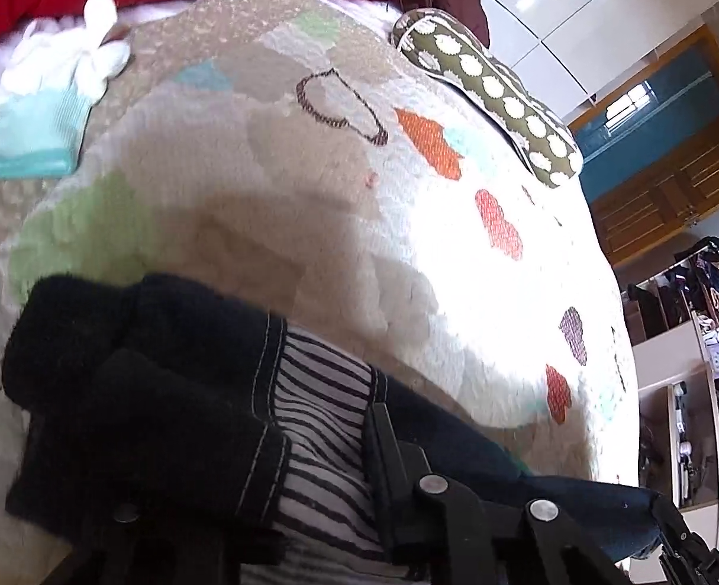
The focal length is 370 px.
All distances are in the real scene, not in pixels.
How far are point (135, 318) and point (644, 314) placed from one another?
8.193 feet

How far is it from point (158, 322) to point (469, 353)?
0.709 ft

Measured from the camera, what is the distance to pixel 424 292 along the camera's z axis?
0.260m

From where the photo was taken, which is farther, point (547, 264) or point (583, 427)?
point (547, 264)

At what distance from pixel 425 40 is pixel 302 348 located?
1.874 ft

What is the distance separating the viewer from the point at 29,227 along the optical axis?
12.4cm

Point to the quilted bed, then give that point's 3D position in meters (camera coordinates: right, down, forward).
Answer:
(278, 205), at (-0.050, -0.055, 0.218)

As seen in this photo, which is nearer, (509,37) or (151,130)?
(151,130)

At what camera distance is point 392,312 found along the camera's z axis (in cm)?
23.3

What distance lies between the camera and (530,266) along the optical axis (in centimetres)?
39.5

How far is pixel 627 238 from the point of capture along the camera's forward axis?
2.166 meters

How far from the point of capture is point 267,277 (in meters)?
0.195

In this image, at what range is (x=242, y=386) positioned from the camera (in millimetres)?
111

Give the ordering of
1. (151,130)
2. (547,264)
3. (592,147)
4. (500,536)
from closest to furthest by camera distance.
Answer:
1. (500,536)
2. (151,130)
3. (547,264)
4. (592,147)

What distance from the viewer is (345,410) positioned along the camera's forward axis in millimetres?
134

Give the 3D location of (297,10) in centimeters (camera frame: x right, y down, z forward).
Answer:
(-7.5, -38.6, 38.2)

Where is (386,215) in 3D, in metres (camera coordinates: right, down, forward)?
(0.021, -0.059, 0.276)

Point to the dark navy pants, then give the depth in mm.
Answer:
[148, 388], 84 mm

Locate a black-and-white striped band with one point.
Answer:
(319, 442)

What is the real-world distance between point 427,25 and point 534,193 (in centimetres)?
32.8
